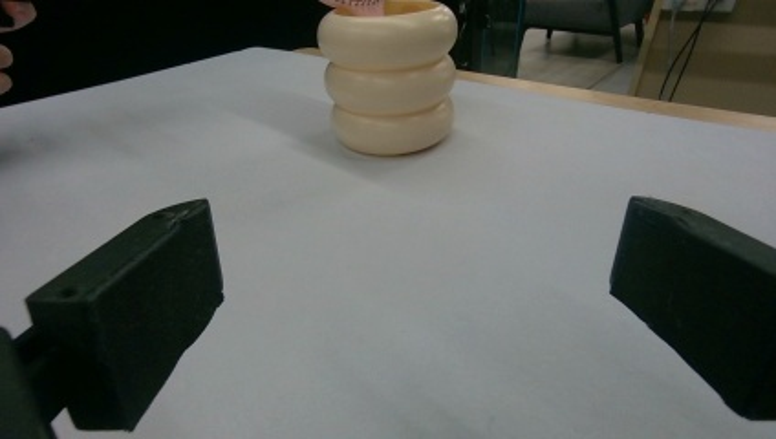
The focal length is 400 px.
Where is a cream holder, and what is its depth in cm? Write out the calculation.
Location: (392, 68)
Edge pixels: (326, 77), (454, 77)
Apparent span = 454 - 326 = 128 px
Real span ≈ 9.5 cm
Depth = focal length · real span / apparent span = 400 · 9.5 / 128 = 29.7 cm
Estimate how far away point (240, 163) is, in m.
0.319
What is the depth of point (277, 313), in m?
0.187
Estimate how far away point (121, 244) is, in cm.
6.9
